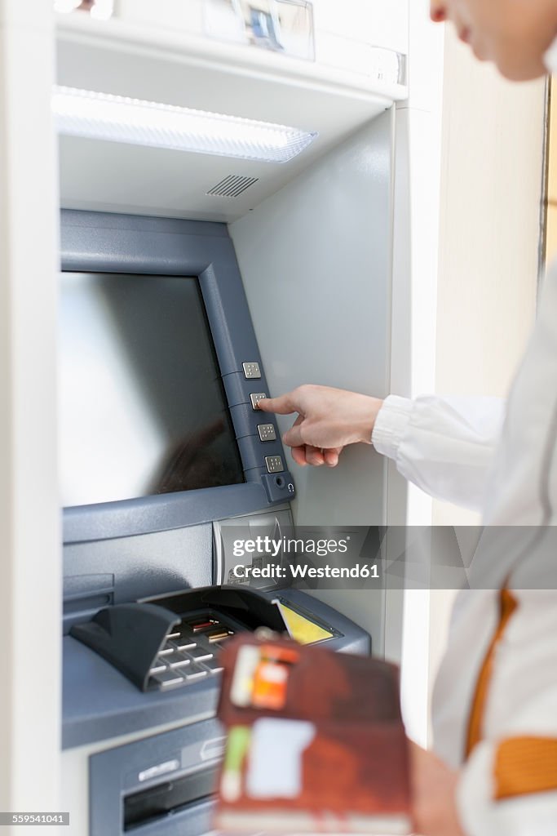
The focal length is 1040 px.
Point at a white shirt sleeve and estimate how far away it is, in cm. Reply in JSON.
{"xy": [442, 442], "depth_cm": 109.7}
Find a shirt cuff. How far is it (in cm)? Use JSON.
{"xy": [391, 424], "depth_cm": 111.3}
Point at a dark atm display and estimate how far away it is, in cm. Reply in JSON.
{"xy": [139, 390], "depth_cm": 121.7}
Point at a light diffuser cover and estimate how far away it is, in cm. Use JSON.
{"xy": [173, 127], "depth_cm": 109.8}
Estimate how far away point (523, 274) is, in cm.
149.8
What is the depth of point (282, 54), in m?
1.020
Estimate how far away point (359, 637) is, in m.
1.160
